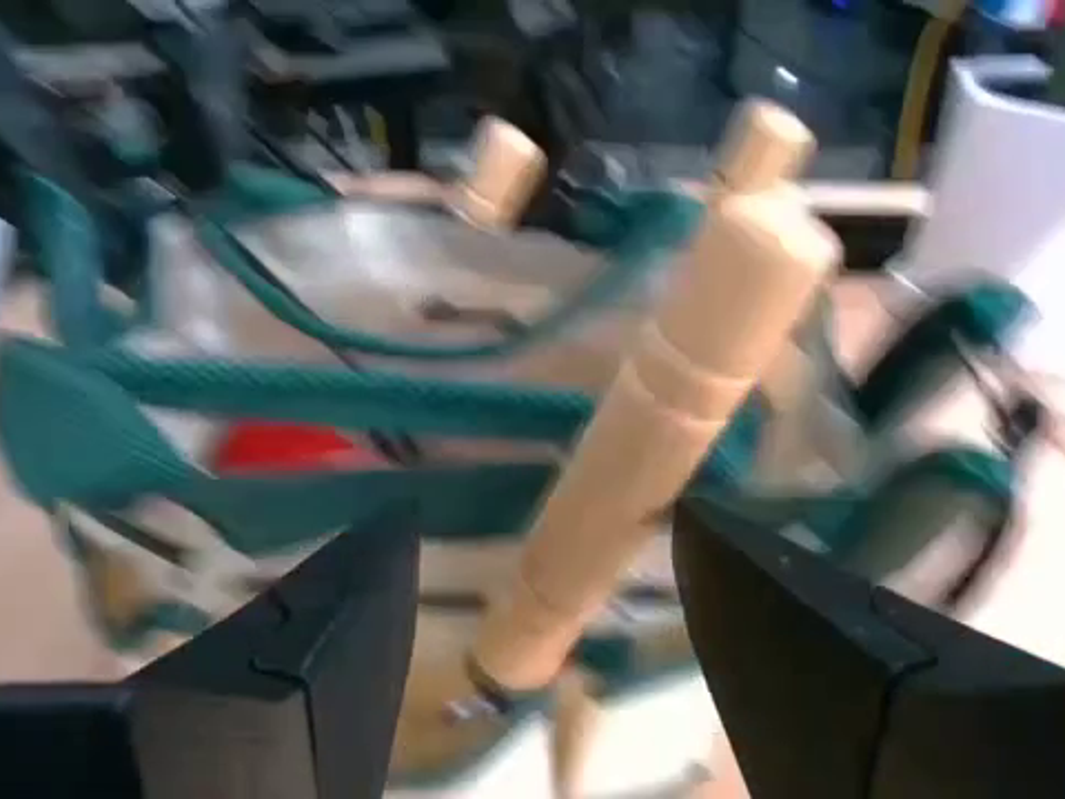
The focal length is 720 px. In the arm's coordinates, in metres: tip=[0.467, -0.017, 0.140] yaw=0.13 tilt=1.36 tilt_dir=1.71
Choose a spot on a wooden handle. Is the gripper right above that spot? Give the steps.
Wooden handle: at (666, 400)
Spot straight below the gripper: (560, 520)
Error right in the image ≈ 0.014 m
Error up in the image ≈ -0.003 m
Image right, in the arm's axes = (cos(yaw), sin(yaw)) = (cos(0.13), sin(0.13)) = (0.992, 0.130)
Image up, in the arm's axes = (-sin(yaw), cos(yaw)) = (-0.130, 0.992)
Move = error right × image right + error up × image up = 0.014 × (0.992, 0.130) + (-0.003) × (-0.130, 0.992) = (0.014, -0.001) m
Goal = tip + move = (0.467, -0.017) + (0.014, -0.001) = (0.481, -0.018) m
Distance to move = √(0.014² + (-0.001)²) = 0.014 m
Lined up (within 0.02 m)? 0.014 < 0.02, so yes
